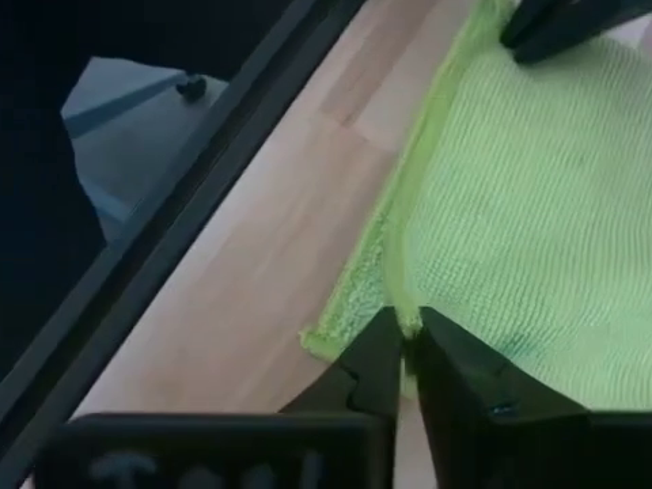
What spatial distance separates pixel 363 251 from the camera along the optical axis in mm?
136

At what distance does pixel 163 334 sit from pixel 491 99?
130 millimetres

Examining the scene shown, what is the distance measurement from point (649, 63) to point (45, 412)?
9.00 inches

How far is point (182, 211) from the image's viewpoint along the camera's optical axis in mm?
140

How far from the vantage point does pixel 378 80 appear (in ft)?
0.503

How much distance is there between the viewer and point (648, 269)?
13.4 centimetres

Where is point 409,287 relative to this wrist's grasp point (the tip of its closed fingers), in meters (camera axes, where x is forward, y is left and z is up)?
(0.026, -0.006, 0.006)

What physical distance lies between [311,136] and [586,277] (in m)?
0.100

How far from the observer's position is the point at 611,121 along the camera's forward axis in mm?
147

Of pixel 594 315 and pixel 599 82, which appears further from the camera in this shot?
pixel 599 82

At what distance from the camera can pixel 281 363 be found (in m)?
0.130

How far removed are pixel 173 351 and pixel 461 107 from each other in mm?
121

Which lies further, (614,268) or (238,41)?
(238,41)

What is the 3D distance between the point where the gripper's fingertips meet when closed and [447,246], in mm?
39

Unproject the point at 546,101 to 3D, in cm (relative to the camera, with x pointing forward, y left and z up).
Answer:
(14.9, -7.8, 5.1)

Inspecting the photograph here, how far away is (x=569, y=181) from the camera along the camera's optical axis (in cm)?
14.3

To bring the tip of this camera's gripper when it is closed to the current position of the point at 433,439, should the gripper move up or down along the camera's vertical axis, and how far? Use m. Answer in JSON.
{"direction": "down", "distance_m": 0.019}

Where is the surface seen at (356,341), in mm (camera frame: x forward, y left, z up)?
(82, -6, -18)

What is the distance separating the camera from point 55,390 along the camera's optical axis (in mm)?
128

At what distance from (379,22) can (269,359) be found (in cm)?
12.3

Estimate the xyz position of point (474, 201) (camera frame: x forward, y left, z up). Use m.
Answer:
(0.140, -0.049, 0.014)

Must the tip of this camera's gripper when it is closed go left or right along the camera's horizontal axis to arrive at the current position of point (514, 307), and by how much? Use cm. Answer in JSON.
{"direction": "right", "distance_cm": 3.8}

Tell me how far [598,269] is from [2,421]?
0.589ft

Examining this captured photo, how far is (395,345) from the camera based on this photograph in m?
0.080
